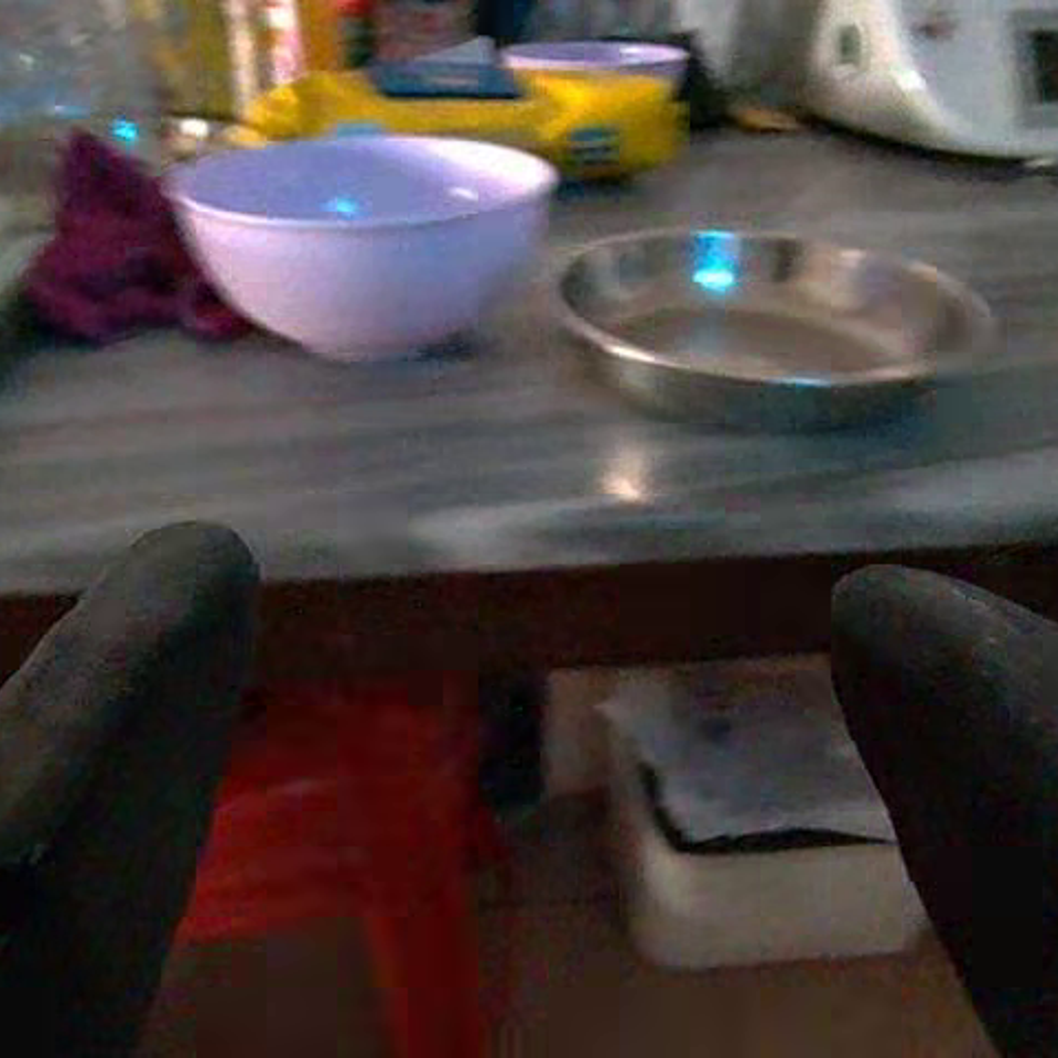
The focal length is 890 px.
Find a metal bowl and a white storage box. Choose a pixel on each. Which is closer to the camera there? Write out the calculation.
Metal bowl: at (726, 329), depth ~ 36.7 cm
White storage box: at (726, 909), depth ~ 81.2 cm
Depths: 36.7 < 81.2
Closer to the camera: metal bowl
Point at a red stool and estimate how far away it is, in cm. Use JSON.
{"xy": [349, 814], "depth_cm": 53.8}
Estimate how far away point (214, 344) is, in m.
0.369
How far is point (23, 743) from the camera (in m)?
0.063
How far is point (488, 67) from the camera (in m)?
0.575
